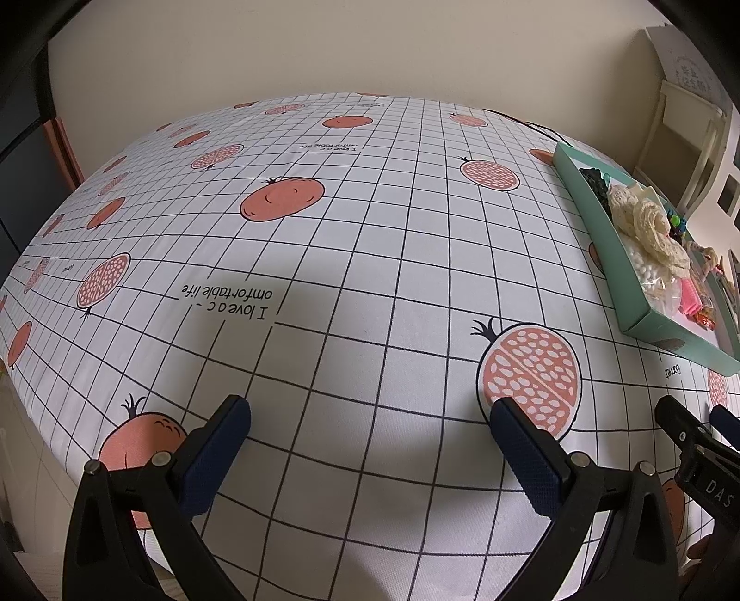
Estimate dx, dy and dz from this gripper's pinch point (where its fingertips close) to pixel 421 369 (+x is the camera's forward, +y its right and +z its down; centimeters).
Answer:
(-0.1, 2.5, -1.1)

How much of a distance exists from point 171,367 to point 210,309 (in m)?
0.042

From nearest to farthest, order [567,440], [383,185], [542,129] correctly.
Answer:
[567,440], [383,185], [542,129]

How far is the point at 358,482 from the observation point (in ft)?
0.333

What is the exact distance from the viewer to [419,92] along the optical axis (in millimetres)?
450

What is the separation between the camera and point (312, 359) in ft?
0.433

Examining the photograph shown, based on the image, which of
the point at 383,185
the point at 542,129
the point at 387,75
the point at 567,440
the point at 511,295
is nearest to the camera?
the point at 567,440

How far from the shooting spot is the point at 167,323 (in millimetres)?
142

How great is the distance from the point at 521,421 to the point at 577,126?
692 millimetres

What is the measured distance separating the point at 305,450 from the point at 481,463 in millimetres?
75

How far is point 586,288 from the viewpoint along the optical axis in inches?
6.30

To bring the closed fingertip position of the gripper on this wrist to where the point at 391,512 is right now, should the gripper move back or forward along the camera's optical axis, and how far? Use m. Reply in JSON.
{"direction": "back", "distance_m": 0.036}

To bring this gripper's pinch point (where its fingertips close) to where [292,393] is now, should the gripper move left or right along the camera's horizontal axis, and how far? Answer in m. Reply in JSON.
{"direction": "left", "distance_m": 0.034}

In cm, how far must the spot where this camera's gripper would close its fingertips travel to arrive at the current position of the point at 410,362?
2.4

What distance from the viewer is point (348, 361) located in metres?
0.132

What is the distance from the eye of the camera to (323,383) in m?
0.126

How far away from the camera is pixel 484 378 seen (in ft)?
0.415

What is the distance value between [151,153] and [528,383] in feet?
2.100

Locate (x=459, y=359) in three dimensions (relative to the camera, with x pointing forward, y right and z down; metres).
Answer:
(0.133, 0.044, 0.020)

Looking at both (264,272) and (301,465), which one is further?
(264,272)

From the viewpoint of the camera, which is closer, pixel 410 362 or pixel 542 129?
pixel 410 362

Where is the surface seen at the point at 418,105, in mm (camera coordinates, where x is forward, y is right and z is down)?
(391, 86, -373)

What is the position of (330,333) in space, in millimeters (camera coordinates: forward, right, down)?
(140, -19, 7)

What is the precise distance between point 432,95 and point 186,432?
66.2 centimetres

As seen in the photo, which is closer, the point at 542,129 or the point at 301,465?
the point at 301,465

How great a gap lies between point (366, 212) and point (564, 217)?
0.187 metres

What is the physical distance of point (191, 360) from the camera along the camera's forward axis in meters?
0.130
